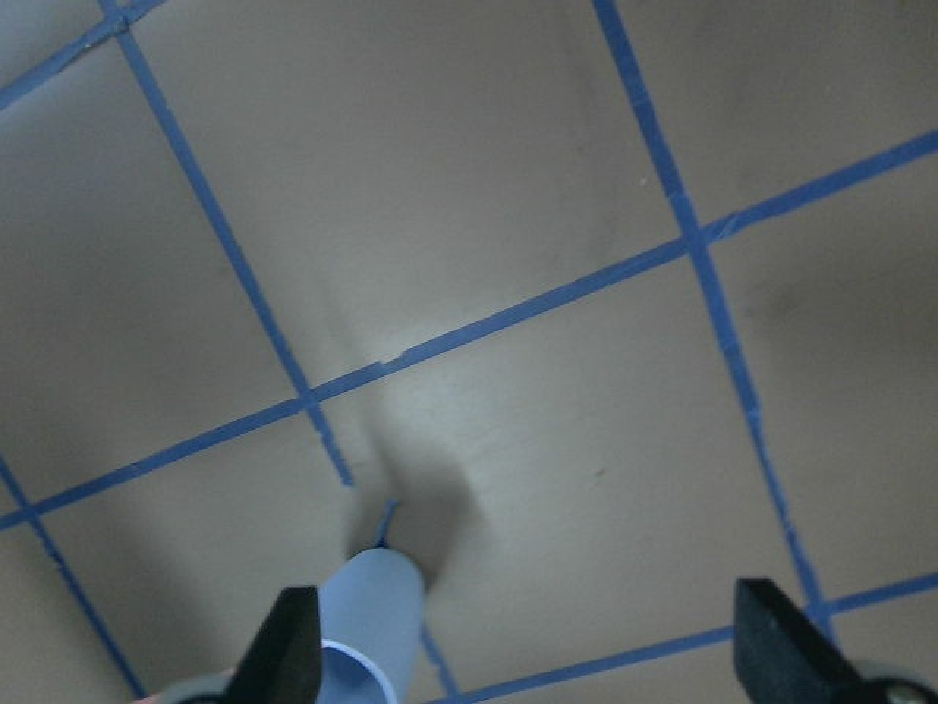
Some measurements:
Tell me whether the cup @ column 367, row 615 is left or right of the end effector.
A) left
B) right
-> A) left
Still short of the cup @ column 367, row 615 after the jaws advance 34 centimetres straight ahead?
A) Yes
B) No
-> B) No
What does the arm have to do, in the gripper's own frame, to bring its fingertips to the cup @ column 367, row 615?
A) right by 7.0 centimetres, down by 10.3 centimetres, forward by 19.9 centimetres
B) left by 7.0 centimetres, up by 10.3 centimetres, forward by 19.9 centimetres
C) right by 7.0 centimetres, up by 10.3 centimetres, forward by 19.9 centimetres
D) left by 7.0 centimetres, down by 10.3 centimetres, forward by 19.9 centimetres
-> D) left by 7.0 centimetres, down by 10.3 centimetres, forward by 19.9 centimetres
